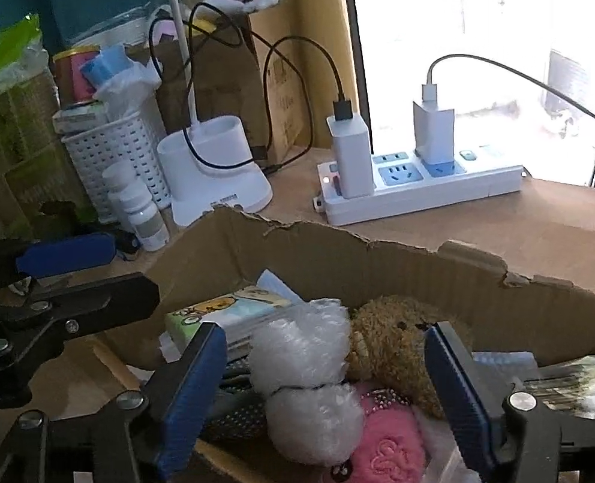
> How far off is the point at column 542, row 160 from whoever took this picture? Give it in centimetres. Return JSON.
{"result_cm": 149.7}
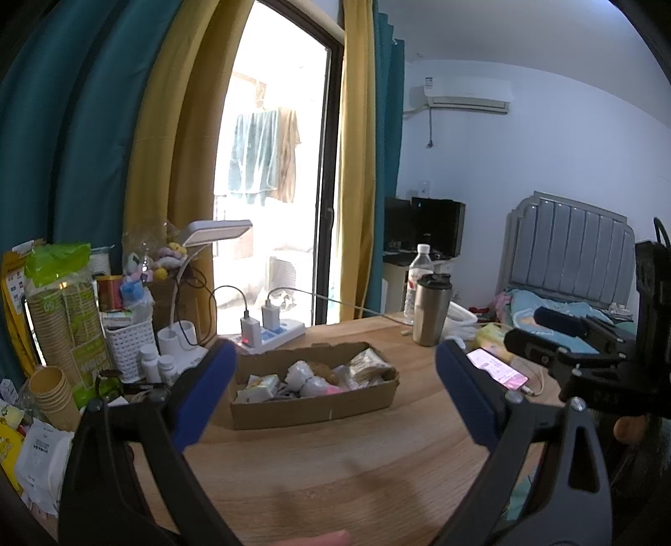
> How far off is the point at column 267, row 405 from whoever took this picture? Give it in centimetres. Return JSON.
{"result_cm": 30.3}
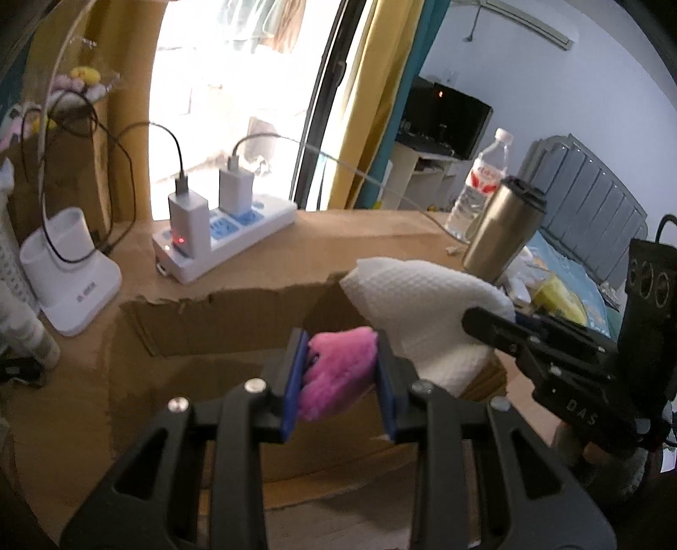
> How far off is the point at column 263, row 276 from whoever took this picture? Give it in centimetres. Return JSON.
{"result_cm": 27.5}
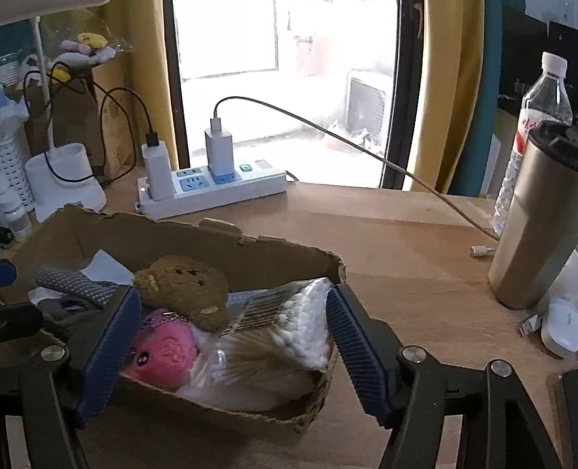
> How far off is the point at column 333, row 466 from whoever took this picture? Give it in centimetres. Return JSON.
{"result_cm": 17.0}
